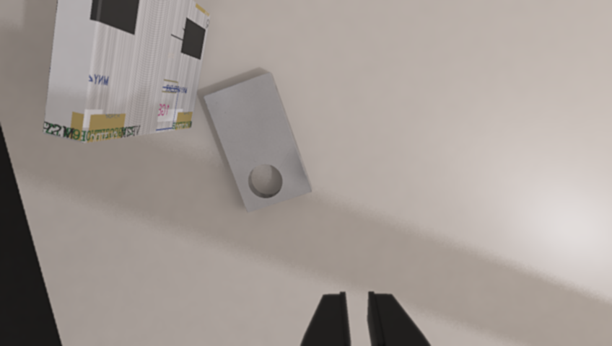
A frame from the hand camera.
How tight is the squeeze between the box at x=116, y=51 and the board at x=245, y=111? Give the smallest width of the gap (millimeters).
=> 8 mm
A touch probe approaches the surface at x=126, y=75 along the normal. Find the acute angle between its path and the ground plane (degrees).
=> 0°
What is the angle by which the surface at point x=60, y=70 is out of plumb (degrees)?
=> 90°
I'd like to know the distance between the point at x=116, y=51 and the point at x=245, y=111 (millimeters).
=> 113 mm
